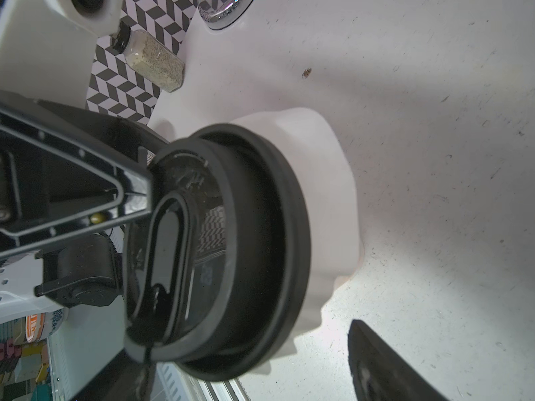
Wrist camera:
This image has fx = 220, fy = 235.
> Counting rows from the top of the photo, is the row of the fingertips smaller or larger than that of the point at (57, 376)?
Smaller.
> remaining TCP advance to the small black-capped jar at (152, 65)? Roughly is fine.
About 367 millimeters.
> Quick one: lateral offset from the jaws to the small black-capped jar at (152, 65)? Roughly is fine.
143 millimeters to the left.
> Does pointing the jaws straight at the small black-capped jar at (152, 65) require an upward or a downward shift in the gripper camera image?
Up.
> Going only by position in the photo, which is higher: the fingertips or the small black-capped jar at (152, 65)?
The small black-capped jar at (152, 65).
